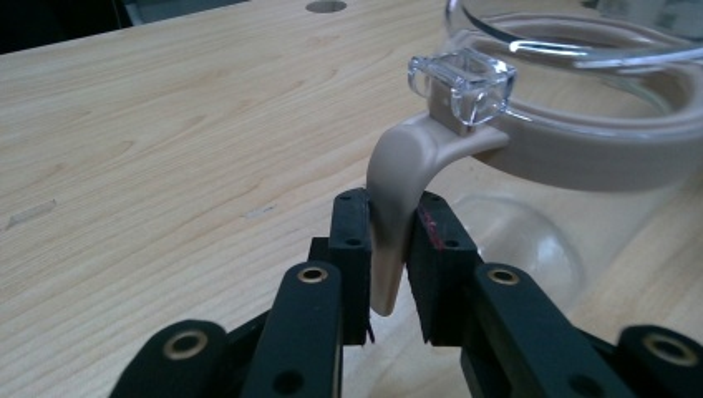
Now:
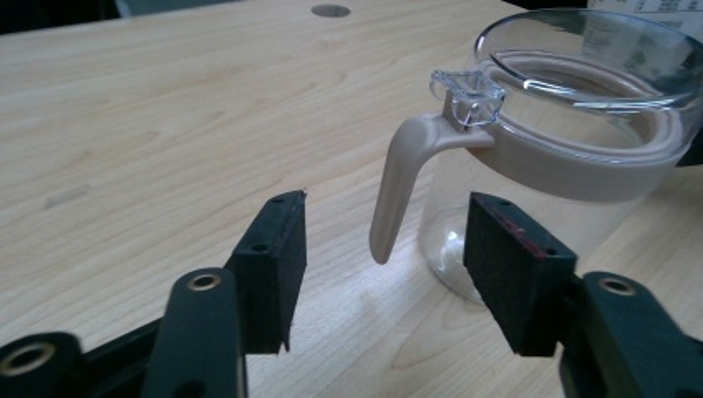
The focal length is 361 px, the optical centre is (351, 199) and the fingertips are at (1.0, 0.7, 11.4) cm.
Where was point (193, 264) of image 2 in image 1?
[153, 283]
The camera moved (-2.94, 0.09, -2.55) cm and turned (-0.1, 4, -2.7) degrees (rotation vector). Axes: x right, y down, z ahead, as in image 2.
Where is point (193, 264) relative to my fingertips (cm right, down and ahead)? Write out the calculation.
In image 1: (153, 283)
Lens distortion: small
Corrected for the turn = (153, 283) rotated by (0.1, -4, 2.7) degrees = (115, 275)
Shift in x = 115 − 193 = -78 px
Pixels from centre = 115 − 351 = -236 px
Depth = (focal length × move right − pixels from centre × move ahead) ÷ shift = (361 × (-2.94) − (-236) × (-2.55)) ÷ (-78) = (-1061.34 − 601.8) ÷ (-78) = -1663.14 ÷ (-78) = 21.3 cm
Right of the camera = (x − centre x) × depth ÷ focal length = (193 − 351) × 21.3 ÷ 361 = -9.3 cm
Down from the camera = (y − centre y) × depth ÷ focal length = (264 − 199) × 21.3 ÷ 361 = 3.8 cm
Offset = (right, down, depth) − fingertips = (-9.3, 3.8, 21.3) − (1.0, 0.7, 11.4) = (-10.3, 3.1, 9.9) cm
Between the fingers? no
